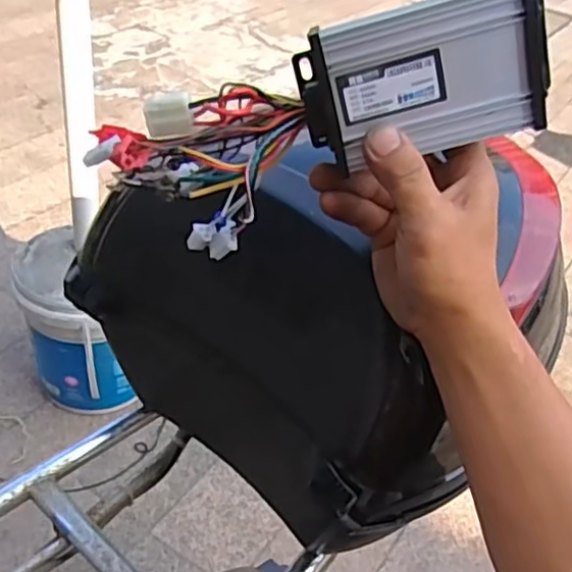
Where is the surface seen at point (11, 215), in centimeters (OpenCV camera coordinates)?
(-79.6, -20.2, 197.4)

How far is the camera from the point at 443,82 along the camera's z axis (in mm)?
336

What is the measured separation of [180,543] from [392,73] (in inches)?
43.54

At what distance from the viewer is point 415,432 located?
1.403 feet

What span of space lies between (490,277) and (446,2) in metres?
0.136

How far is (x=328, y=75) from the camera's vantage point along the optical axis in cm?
33.4

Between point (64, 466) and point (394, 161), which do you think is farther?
point (64, 466)

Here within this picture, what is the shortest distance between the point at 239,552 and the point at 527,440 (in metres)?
1.024

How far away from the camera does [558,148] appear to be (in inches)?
105.87

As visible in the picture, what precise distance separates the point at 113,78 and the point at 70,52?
1765 mm

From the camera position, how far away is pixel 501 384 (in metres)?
0.335

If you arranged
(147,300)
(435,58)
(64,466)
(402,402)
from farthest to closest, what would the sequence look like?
(64,466), (147,300), (402,402), (435,58)

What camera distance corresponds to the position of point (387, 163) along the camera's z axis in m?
0.332

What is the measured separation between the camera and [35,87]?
8.475ft

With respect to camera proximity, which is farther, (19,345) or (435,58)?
(19,345)

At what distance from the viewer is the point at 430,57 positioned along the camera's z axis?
1.088 ft

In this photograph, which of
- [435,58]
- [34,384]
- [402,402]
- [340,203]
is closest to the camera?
[435,58]

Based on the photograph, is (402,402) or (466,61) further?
(402,402)

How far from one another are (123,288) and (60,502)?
19.7cm

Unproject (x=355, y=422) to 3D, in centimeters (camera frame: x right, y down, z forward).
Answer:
(4.3, 8.4, 40.8)

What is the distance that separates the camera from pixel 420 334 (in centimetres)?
36.8

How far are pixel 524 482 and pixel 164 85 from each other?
2.631m

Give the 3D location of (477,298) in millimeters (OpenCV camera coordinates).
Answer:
(98, 6, 340)
